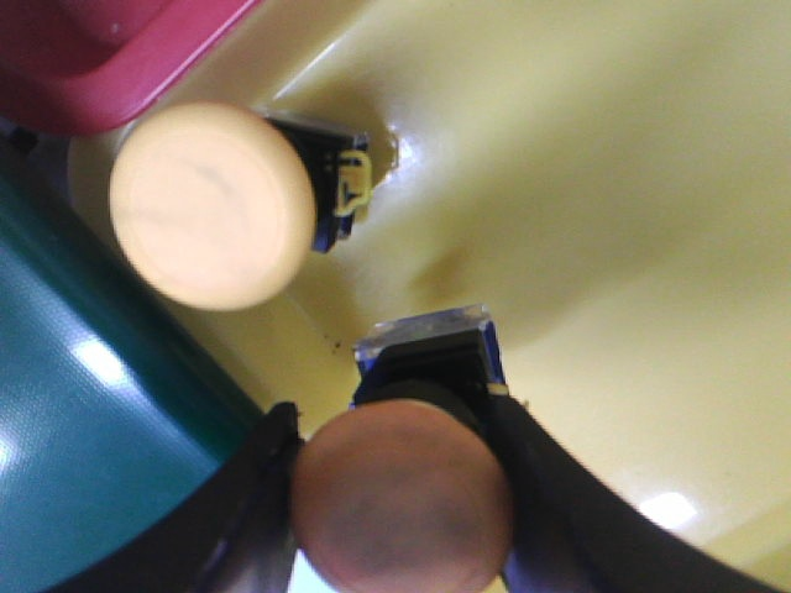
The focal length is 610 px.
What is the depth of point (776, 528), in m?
0.204
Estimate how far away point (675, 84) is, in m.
0.170
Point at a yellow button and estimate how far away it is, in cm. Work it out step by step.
Location: (213, 204)
Edge pixels: (213, 103), (213, 308)
Size in the image = 308 - 103 = 205 px
Actual size: about 3.9 cm
Distance from the camera = focal length * actual size / size in the image = 610 * 3.9 / 205 = 11.6 cm
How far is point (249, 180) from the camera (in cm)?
11.1
